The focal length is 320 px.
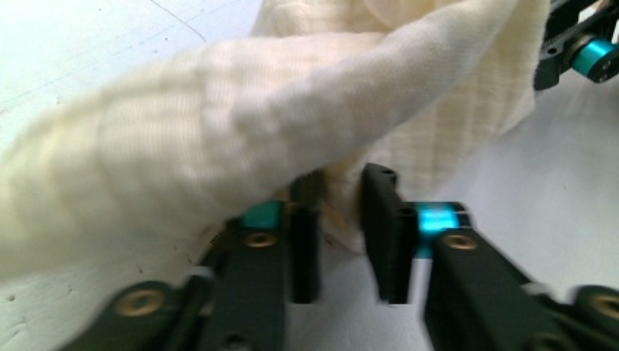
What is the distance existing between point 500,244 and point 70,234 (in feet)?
0.505

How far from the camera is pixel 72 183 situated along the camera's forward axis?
0.075 meters

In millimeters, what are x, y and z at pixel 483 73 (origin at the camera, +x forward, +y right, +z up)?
(102, 56, 33)

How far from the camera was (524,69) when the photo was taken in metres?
0.098

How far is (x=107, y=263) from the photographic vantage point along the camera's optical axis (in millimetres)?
106

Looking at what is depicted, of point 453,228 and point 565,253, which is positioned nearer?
point 453,228

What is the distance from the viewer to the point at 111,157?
2.90 inches

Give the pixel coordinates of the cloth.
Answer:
(292, 117)

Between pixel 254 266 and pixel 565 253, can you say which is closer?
pixel 254 266

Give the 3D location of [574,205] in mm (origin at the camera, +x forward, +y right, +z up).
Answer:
(156, 131, -15)

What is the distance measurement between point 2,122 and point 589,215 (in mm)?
269

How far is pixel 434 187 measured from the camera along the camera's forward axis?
0.135 metres

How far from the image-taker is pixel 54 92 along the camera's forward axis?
0.145m

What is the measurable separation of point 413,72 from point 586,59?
130mm

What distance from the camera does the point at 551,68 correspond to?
0.154 m

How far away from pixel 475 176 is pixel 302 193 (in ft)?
0.364

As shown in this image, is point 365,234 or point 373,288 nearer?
point 365,234

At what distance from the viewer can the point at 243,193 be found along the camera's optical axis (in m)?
0.078
